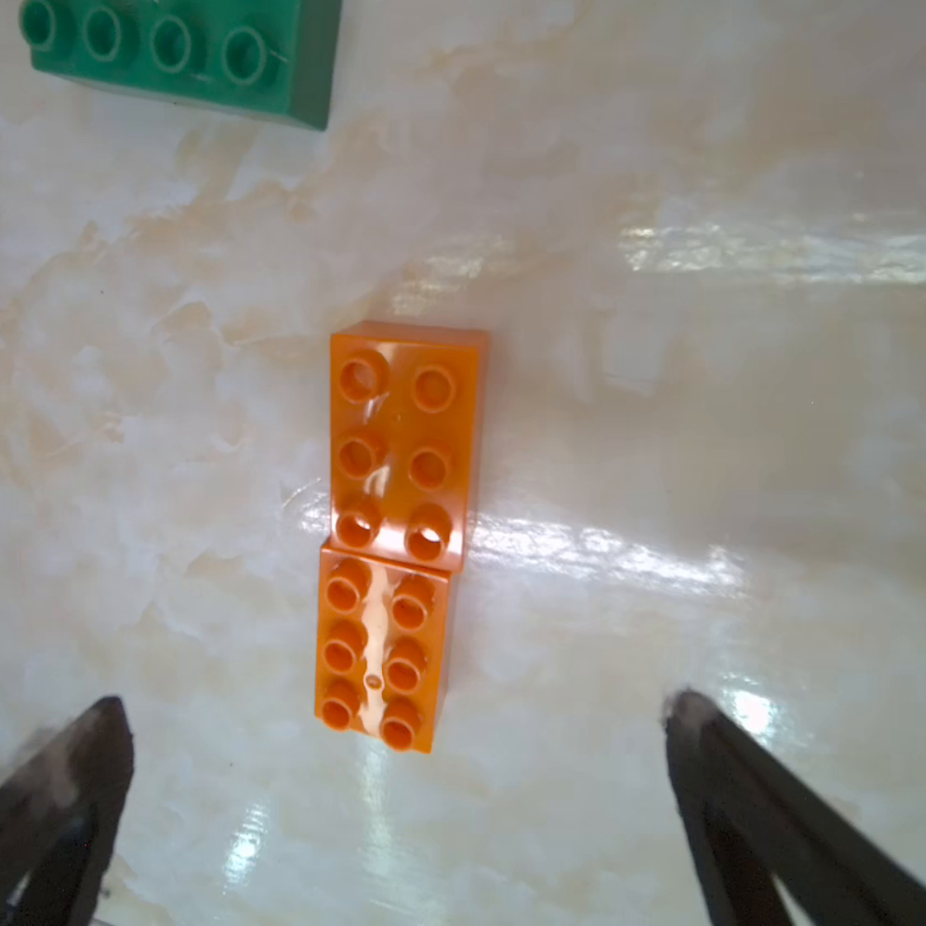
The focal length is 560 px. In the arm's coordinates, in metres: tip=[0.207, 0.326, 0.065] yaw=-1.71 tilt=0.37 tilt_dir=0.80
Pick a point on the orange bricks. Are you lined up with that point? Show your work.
Orange bricks: at (390, 536)
Going straight down, the gripper lands at: (435, 623)
Offset right in the picture ≈ -0.010 m
Offset up in the picture ≈ 0.019 m
Picture right, in the arm's axes = (cos(yaw), sin(yaw)) = (cos(-1.71), sin(-1.71)) = (-0.139, -0.990)
Picture up, in the arm's axes = (-sin(yaw), cos(yaw)) = (0.990, -0.139)
Move = offset right · picture right + offset up · picture up = -0.010 · (-0.139, -0.990) + 0.019 · (0.990, -0.139) = (0.020, 0.007) m
Goal = tip + move = (0.207, 0.326) + (0.020, 0.007) = (0.227, 0.333) m
Length of the move = √(0.020² + 0.007²) = 0.021 m
Lined up (within 0.02 m)? 0.021 ≥ 0.02, so no
